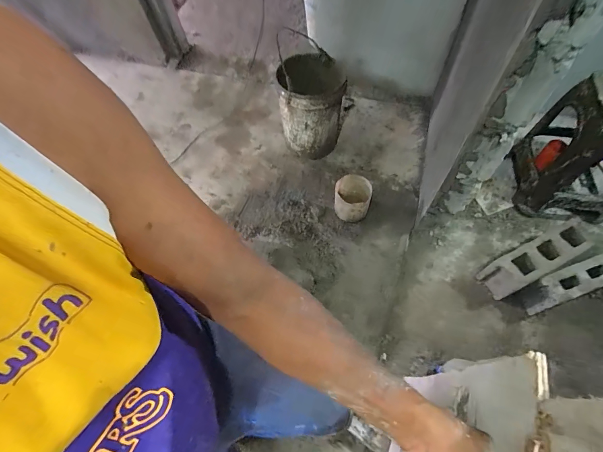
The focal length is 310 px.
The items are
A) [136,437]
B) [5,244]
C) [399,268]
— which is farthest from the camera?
[399,268]

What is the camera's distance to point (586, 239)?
1.176m

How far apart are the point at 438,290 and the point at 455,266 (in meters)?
0.142

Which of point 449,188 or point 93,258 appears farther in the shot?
point 449,188

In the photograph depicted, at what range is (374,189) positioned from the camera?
1.672m

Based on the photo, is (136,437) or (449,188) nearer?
(136,437)

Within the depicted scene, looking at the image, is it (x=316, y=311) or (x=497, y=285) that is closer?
(x=316, y=311)

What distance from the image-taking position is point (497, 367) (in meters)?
0.392

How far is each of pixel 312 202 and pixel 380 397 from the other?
50.14 inches

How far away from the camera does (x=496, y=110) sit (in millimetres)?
833

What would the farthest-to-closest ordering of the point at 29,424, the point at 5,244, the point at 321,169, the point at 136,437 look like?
the point at 321,169
the point at 136,437
the point at 29,424
the point at 5,244

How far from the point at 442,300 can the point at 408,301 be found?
15.1 centimetres

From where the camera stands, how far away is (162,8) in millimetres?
1867

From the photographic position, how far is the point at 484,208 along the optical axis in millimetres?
1524

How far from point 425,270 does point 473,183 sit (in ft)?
1.511

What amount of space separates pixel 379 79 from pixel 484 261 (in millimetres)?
1233

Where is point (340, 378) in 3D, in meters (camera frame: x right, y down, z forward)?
(0.042, 0.160, 0.323)

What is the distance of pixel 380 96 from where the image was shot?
1936mm

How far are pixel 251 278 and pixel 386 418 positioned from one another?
0.666ft

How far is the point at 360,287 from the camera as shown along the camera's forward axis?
53.32 inches

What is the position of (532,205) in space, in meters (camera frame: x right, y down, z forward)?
(1.115, -0.097, 1.464)

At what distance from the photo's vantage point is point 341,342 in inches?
13.08

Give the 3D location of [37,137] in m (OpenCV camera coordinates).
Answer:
(-0.129, -0.043, 0.161)
